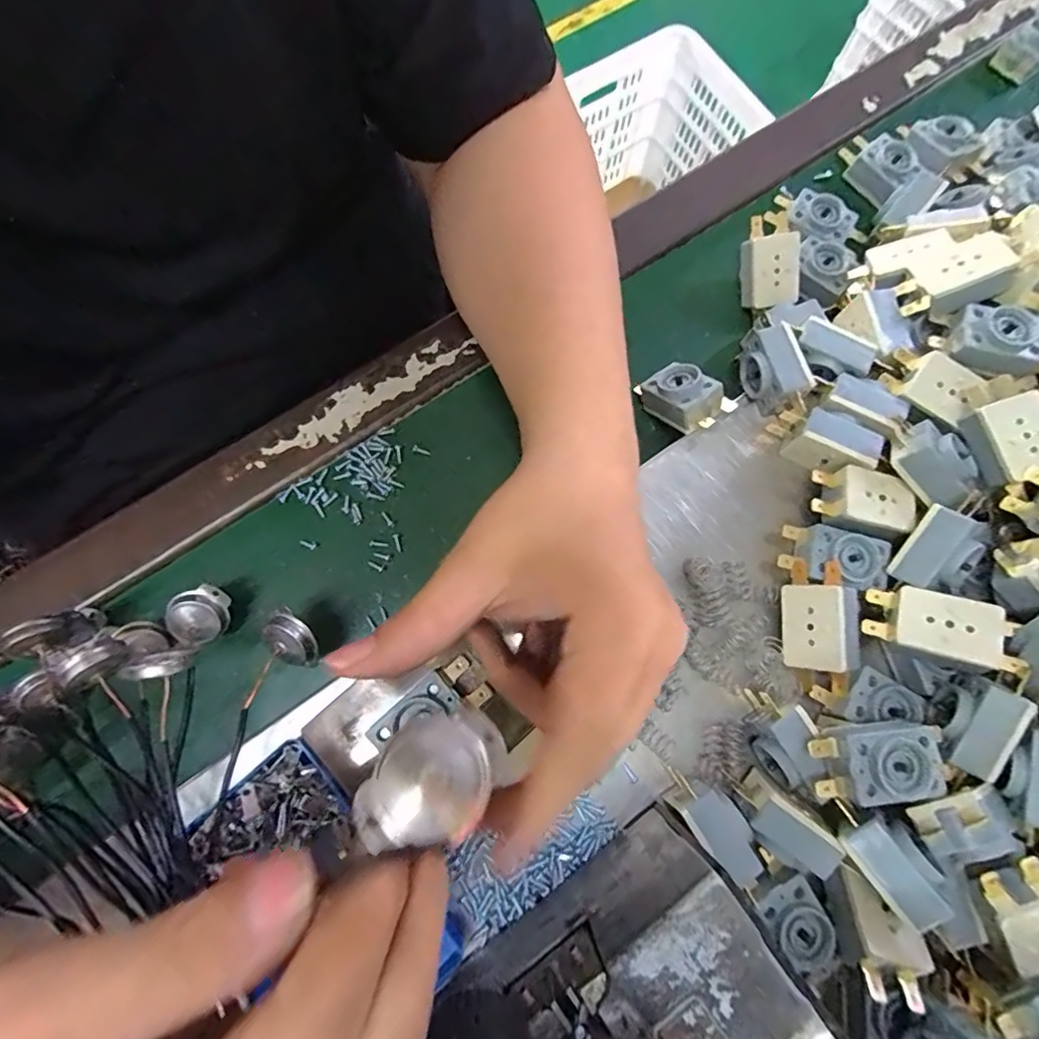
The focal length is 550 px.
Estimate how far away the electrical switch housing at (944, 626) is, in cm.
23.6
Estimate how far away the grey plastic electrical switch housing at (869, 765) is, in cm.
21.9
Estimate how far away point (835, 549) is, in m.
0.25
